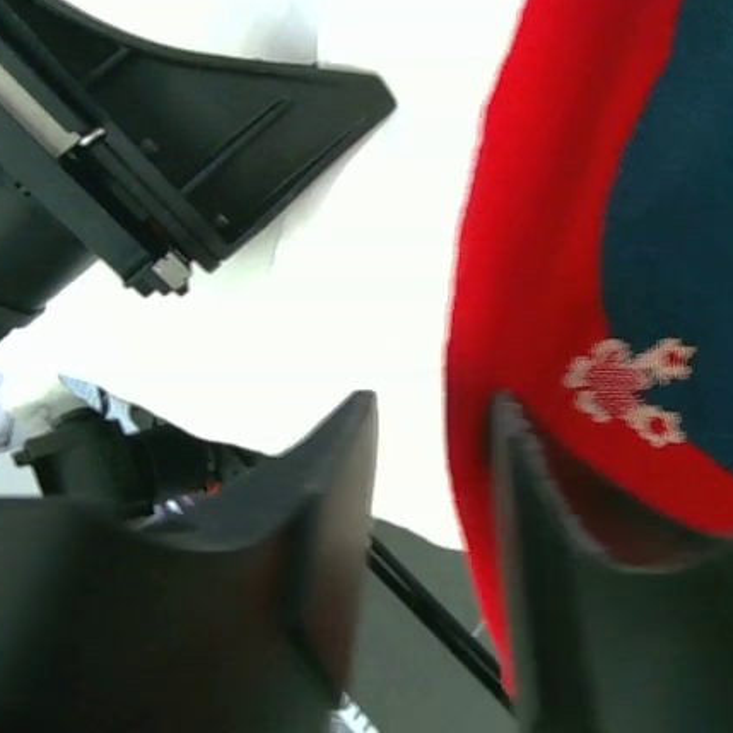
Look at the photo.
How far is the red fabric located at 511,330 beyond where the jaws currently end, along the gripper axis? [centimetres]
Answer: Estimated 1.5 centimetres.
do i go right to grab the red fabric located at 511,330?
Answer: yes
